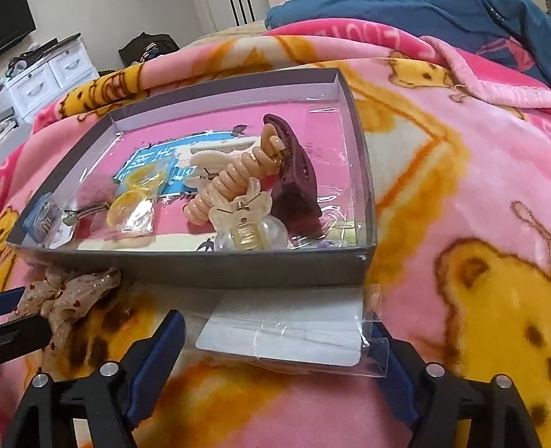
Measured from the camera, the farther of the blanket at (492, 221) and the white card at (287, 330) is the blanket.
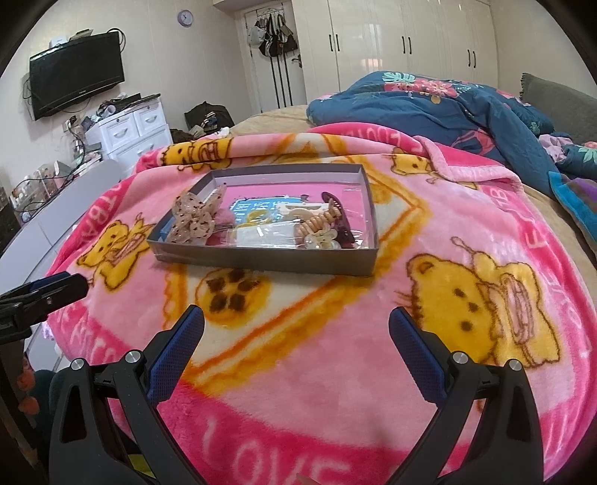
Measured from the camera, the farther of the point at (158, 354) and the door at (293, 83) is the door at (293, 83).
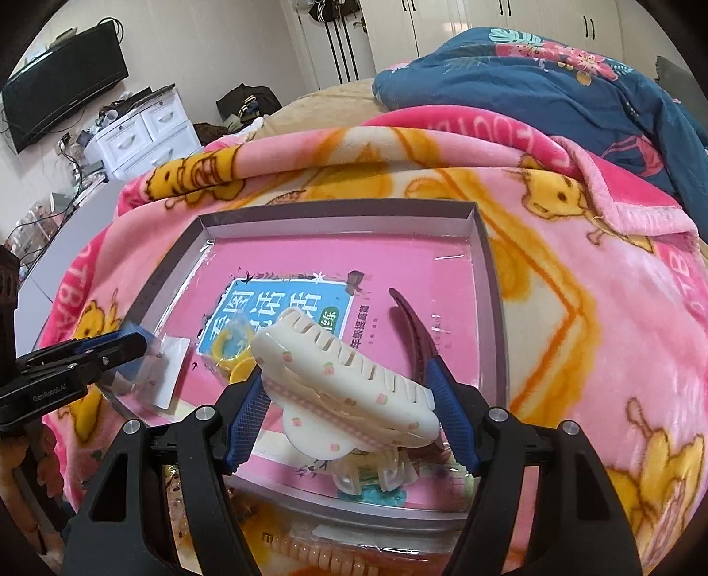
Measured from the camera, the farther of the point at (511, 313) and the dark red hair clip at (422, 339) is the point at (511, 313).
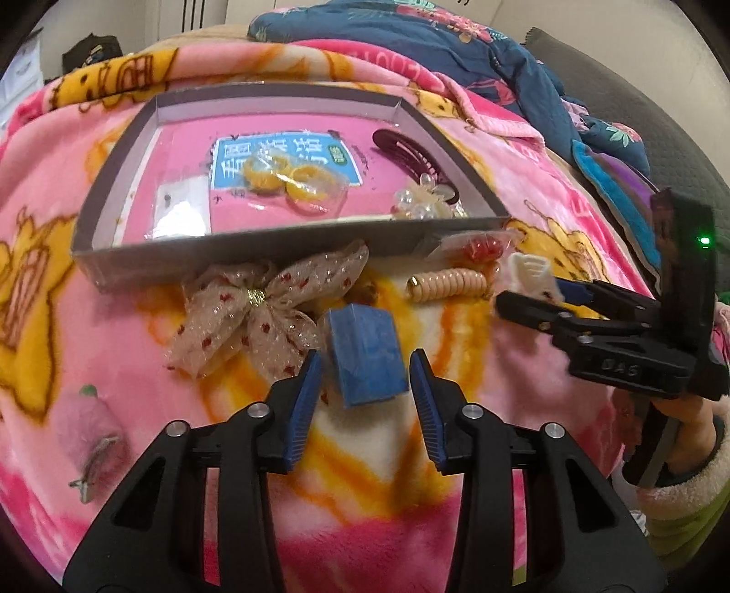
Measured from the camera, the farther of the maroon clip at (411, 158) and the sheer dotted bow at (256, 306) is the maroon clip.
